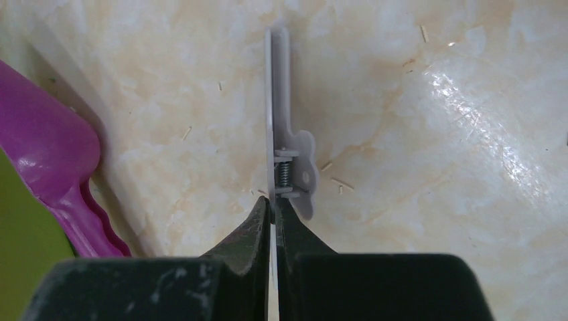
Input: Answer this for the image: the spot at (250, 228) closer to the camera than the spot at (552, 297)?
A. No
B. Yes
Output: B. Yes
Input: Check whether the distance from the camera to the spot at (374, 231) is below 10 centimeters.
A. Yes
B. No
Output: B. No
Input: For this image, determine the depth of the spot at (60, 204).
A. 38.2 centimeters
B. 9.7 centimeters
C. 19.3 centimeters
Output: C. 19.3 centimeters
